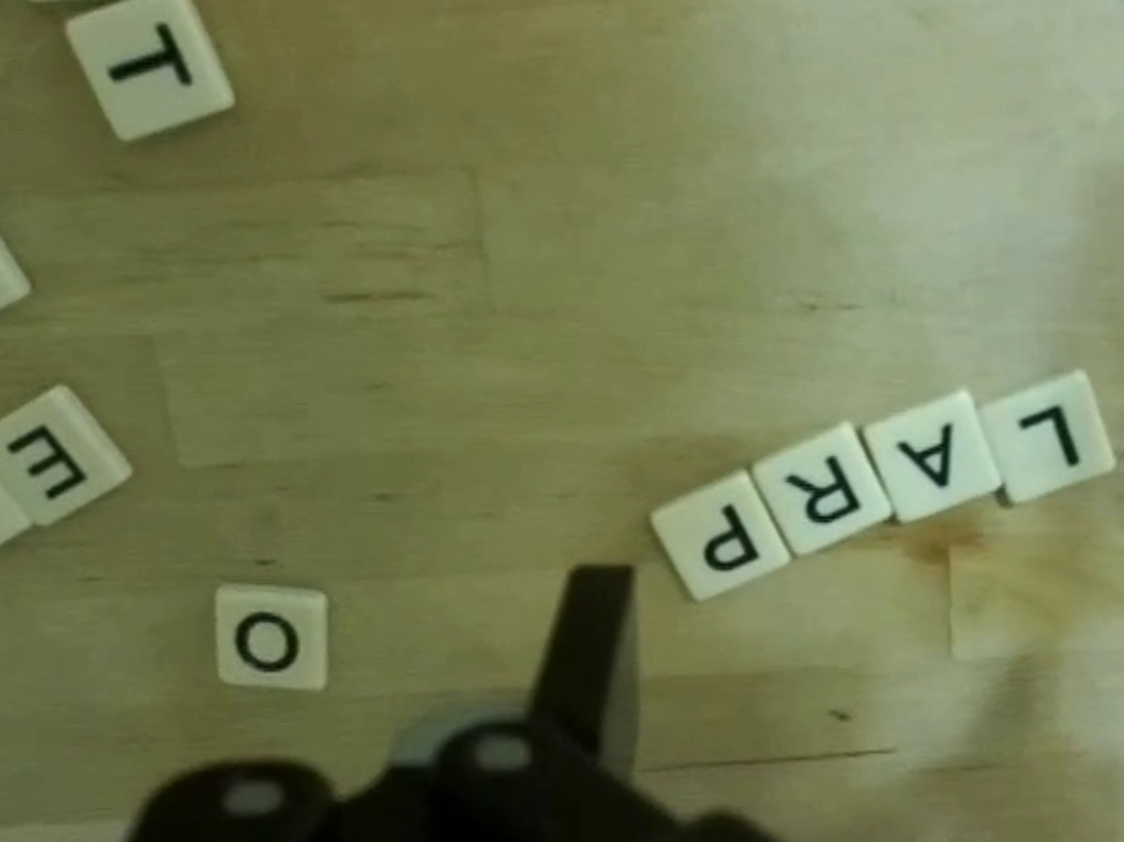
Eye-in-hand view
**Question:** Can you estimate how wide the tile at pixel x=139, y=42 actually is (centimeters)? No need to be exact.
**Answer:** Probably around 2 cm.

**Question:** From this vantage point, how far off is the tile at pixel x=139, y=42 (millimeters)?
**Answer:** It's about 205 mm away.

